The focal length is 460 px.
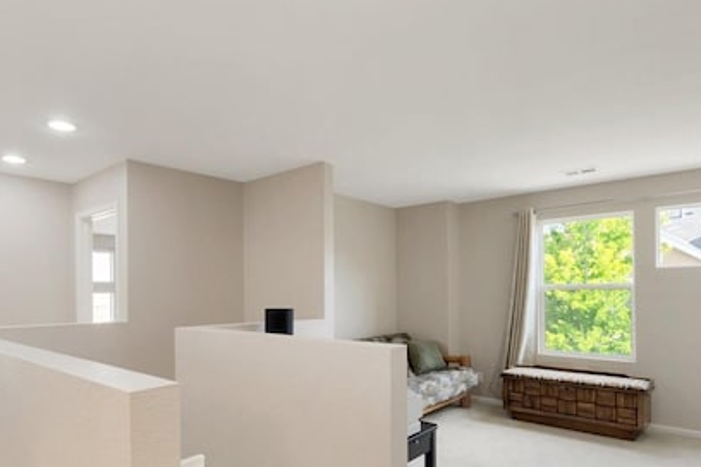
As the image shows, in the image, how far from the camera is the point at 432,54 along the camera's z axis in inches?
91.9

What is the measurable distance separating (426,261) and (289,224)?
2.60 meters

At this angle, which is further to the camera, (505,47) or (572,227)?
(572,227)

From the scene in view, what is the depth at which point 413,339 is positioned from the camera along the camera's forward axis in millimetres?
6174

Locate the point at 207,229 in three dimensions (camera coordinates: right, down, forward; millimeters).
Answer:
(-1384, -29, 4258)

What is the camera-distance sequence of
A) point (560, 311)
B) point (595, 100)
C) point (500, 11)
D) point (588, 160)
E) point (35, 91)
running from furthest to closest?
1. point (560, 311)
2. point (588, 160)
3. point (595, 100)
4. point (35, 91)
5. point (500, 11)

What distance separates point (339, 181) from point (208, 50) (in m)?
2.77

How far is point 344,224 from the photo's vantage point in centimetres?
562

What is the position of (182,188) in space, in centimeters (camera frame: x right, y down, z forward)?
(-155, -40, 410)

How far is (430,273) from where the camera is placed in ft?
20.4

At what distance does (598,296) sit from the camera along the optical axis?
5354 mm

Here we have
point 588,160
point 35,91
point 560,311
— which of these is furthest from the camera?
point 560,311

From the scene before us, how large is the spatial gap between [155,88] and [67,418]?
1927 mm

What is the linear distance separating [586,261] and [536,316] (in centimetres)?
82

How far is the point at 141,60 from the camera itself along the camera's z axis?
2.22 m

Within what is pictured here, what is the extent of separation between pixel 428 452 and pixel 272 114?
2.24m

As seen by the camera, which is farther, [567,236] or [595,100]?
[567,236]

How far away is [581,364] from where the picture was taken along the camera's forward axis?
17.4 feet

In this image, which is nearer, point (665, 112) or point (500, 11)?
point (500, 11)

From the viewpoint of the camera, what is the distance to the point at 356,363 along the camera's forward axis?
6.60 feet

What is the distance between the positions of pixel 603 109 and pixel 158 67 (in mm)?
2660

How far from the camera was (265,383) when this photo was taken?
2.36 metres

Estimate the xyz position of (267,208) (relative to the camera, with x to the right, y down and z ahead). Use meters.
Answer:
(-0.83, -0.22, 4.43)
